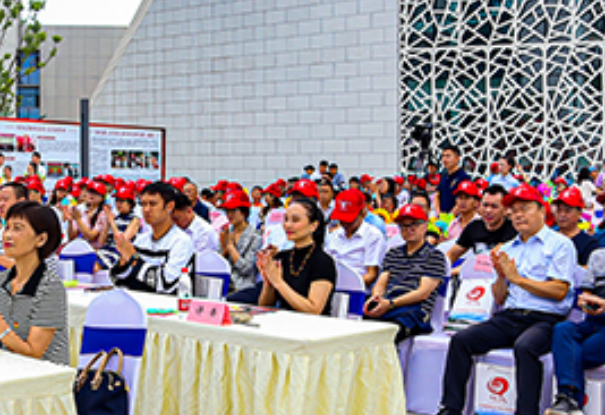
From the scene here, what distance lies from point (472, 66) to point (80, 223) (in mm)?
14263

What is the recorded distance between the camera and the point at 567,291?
19.0 ft

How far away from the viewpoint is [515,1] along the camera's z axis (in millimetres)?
20609

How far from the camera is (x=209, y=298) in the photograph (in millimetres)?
5143

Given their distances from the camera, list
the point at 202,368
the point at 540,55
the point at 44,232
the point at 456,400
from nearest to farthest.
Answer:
the point at 44,232 → the point at 202,368 → the point at 456,400 → the point at 540,55

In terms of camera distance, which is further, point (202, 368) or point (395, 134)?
point (395, 134)

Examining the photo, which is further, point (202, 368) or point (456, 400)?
point (456, 400)

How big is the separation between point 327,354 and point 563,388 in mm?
1907

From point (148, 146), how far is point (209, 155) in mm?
4892

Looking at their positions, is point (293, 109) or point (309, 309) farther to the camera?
point (293, 109)

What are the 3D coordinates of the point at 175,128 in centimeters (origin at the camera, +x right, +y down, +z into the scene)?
(-332, -208, 2374)

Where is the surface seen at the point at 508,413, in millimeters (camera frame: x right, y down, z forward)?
(1213, 1226, 5760)

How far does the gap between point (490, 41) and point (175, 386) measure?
17432mm

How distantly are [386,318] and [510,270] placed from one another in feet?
3.26

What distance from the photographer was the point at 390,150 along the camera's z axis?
2129 centimetres

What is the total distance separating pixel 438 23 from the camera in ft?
69.1

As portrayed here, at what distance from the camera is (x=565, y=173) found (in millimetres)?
20069

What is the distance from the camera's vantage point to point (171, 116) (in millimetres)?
23785

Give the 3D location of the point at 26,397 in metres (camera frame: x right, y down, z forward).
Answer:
(-0.98, 0.68, 3.20)

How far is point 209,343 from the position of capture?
173 inches

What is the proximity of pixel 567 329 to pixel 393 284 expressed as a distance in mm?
1283

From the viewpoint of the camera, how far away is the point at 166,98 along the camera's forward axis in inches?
937

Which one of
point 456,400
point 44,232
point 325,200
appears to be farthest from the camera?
point 325,200
